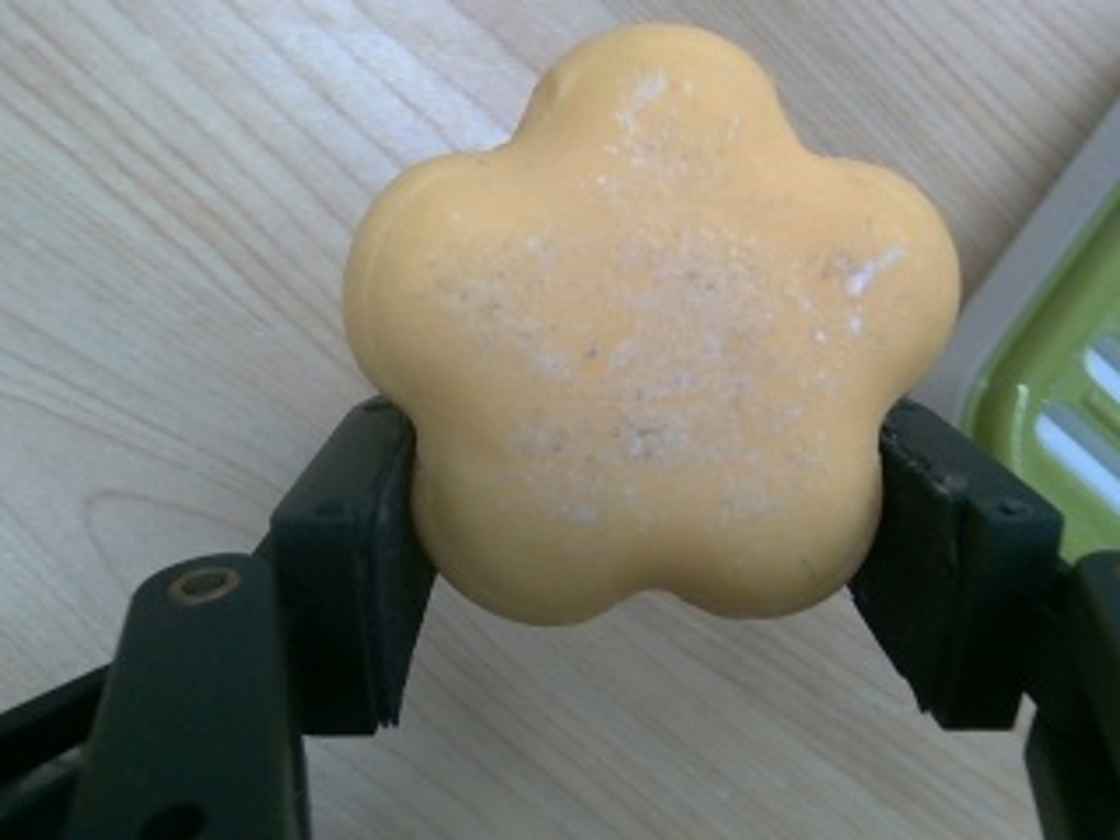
The breadth of the yellow flower-shaped soap is about 2 in.
The range from the camera to the yellow flower-shaped soap is 3 in.
